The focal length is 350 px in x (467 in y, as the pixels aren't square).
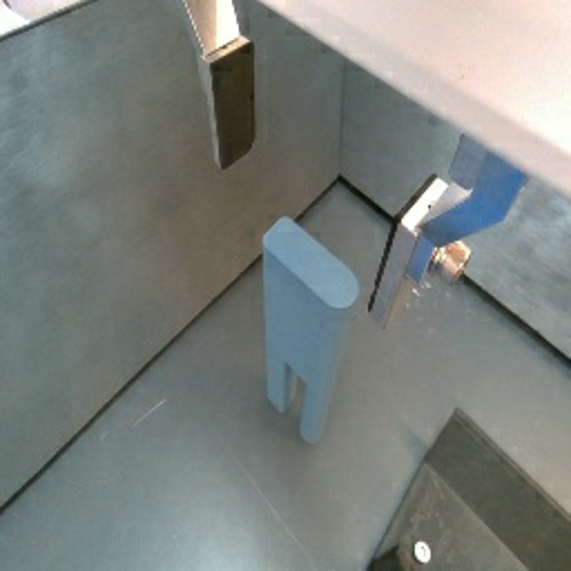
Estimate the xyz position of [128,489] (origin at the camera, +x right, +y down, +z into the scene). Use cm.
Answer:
(-11.6, 11.7, 26.7)

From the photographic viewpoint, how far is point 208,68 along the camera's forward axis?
12.6cm

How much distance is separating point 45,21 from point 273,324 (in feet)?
0.787

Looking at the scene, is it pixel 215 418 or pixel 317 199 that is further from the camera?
pixel 317 199

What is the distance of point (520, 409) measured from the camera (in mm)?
299

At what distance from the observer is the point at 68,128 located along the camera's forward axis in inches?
10.50

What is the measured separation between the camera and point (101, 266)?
0.283 m

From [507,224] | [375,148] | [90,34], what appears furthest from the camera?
[375,148]

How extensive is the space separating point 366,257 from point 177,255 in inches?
7.63

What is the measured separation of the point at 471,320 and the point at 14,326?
39.1 cm

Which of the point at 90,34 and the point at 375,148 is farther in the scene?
the point at 375,148

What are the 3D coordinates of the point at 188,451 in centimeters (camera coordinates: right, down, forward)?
(-7.3, 9.9, 28.0)

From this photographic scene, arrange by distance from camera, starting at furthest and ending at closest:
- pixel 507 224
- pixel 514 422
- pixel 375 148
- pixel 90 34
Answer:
pixel 375 148
pixel 507 224
pixel 514 422
pixel 90 34

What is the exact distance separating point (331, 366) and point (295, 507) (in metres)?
0.111

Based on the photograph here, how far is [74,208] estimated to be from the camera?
0.271 m

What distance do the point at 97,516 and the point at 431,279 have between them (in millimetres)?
339

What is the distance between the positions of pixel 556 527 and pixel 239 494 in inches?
8.54

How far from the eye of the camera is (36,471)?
0.869 ft

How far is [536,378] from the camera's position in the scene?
1.023ft

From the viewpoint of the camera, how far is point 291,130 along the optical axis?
376 mm

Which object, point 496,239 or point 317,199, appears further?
point 317,199

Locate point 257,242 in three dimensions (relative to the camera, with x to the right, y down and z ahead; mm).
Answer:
(-22, -35, 361)

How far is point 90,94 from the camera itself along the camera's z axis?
10.77 inches
